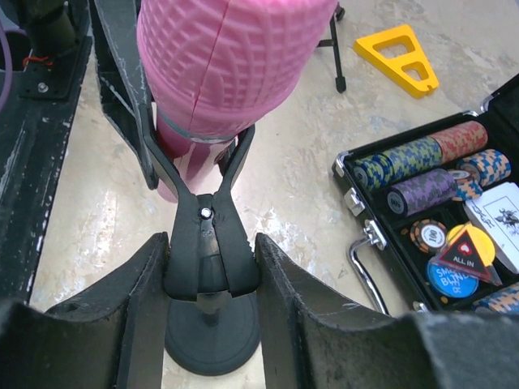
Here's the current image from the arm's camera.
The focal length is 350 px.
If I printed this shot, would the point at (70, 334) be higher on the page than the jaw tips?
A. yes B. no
B
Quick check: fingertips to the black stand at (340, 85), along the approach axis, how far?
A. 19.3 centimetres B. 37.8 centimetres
B
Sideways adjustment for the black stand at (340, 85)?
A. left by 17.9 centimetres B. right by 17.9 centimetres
B
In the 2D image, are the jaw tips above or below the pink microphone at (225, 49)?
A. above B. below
B
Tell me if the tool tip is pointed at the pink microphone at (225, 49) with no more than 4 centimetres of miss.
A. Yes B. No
B
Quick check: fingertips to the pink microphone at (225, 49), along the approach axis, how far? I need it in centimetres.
0.6 centimetres.
